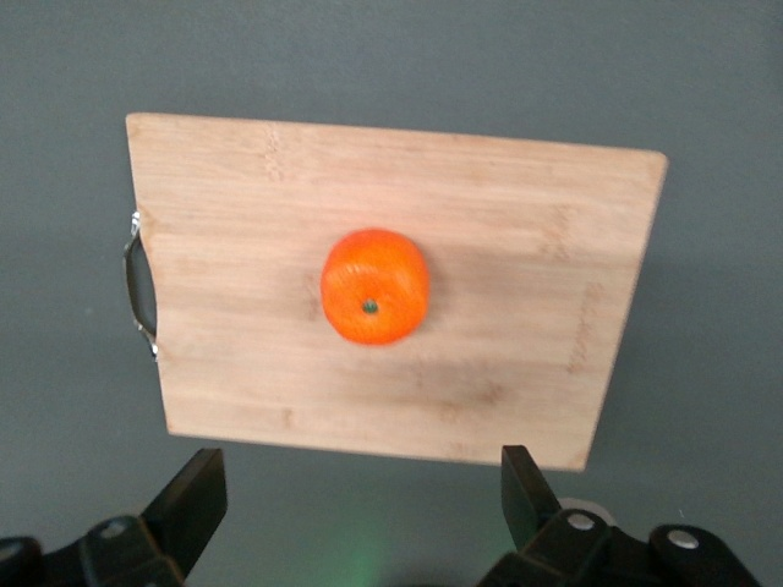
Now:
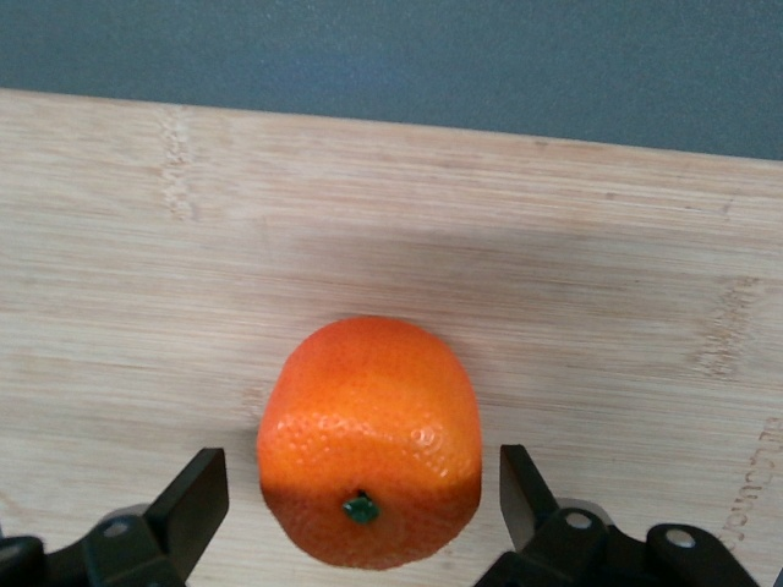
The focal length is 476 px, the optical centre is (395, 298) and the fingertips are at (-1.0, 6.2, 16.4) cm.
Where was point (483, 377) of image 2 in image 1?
[433, 262]
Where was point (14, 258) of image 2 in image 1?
[182, 204]
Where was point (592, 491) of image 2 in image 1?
[497, 330]
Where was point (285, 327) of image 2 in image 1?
[327, 237]
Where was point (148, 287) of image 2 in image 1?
[254, 218]
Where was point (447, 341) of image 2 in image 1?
[413, 242]
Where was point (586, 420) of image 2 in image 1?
[489, 286]
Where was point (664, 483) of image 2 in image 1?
[536, 324]
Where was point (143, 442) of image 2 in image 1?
[245, 311]
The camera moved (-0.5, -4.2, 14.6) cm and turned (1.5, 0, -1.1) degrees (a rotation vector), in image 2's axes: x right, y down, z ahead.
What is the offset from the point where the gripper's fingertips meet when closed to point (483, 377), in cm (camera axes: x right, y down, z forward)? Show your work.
In image 1: (433, 262)
Lens distortion: small
Without the rotation = (433, 262) rotated by (-1.5, 0, 1.1) degrees = (434, 275)
Disparity in y = 275 - 377 = -102 px
Pixels from centre = 275 - 298 = -23 px
Depth = (focal length × move down - pixels from centre × move ahead) / disparity = (476 × (-4.2) - (-23) × 14.6) / (-102) = (-1999.2 - (-335.8)) / (-102) = -1663.4 / (-102) = 16.3 cm
Right of the camera = (x - centre x) × depth / focal length = (483 - 395) × 16.3 / 476 = 3.0 cm
Down from the camera = (y - centre y) × depth / focal length = (377 - 298) × 16.3 / 476 = 2.7 cm
Offset = (right, down, depth) - fingertips = (3.0, 2.7, 16.3) - (-1.0, 6.2, 16.4) = (4.0, -3.5, -0.1) cm
Would the fingertips close on that exact spot? no
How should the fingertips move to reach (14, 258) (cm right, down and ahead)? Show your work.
In image 1: (182, 204)
Lens distortion: small
Without the rotation = (182, 204) rotated by (-1.5, 0, 1.1) degrees = (185, 213)
Disparity in x = 185 - 14 = 171 px
Pixels from centre = 185 - 395 = -210 px
Depth = (focal length × move right - pixels from centre × move ahead) / disparity = (476 × (-0.5) - (-210) × 14.6) / 171 = (-238 - (-3066)) / 171 = 2828 / 171 = 16.5 cm
Right of the camera ≈ -13.4 cm
Down from the camera ≈ -1.4 cm
Offset = (right, down, depth) - fingertips = (-13.4, -1.4, 16.5) - (-1.0, 6.2, 16.4) = (-12.4, -7.6, 0.1) cm
Would the fingertips close on that exact spot? no
